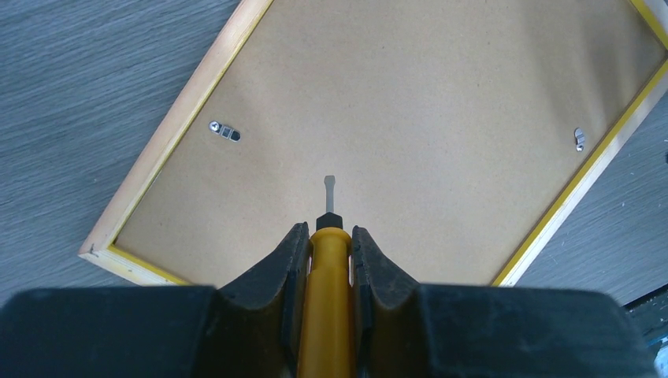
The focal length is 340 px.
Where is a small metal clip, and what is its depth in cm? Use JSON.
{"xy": [219, 129], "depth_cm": 25.4}
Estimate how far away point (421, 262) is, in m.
0.313
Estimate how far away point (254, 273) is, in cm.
8.6
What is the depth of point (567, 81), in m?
0.300
